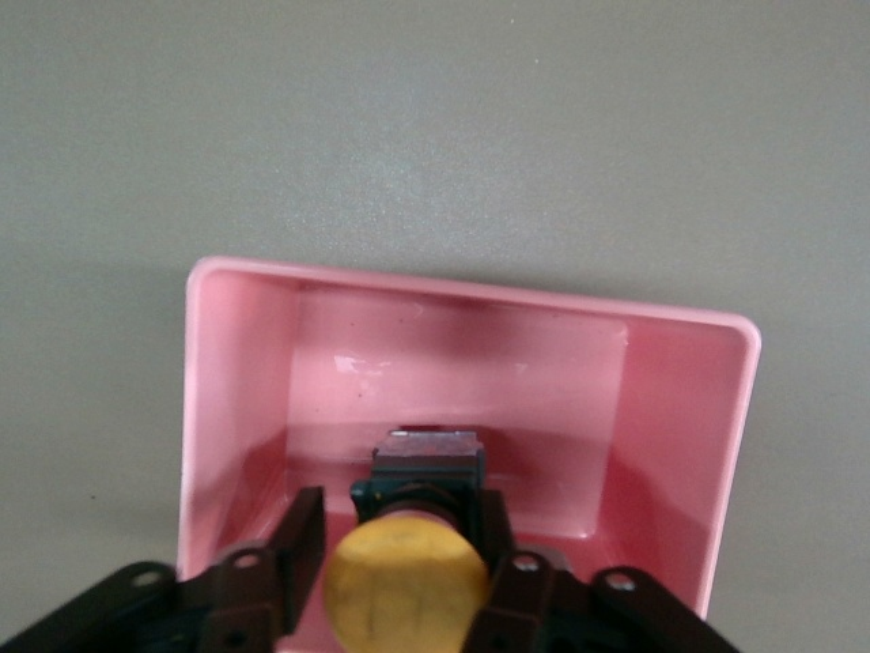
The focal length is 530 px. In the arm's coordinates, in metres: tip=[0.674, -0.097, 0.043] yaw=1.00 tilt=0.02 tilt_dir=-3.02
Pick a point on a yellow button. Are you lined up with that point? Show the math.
Yellow button: pixel (408, 582)
Where the gripper would land: (403, 520)
Offset right in the image ≈ 0.004 m
Offset up in the image ≈ 0.010 m, ignoring height (the point only appears below the landing spot because of the viewpoint)
Image right, in the arm's axes = (cos(yaw), sin(yaw)) = (cos(1.00), sin(1.00)) = (0.540, 0.841)
Image up, in the arm's axes = (-sin(yaw), cos(yaw)) = (-0.841, 0.540)
Move = offset right × image right + offset up × image up = 0.004 × (0.540, 0.841) + 0.010 × (-0.841, 0.540) = (-0.006, 0.009) m
New position = tip + move = (0.674, -0.097) + (-0.006, 0.009) = (0.668, -0.088) m
Length of the move = √((-0.006)² + 0.009²) = 0.011 m
Lined up (within 0.02 m)? 0.011 < 0.02, so yes
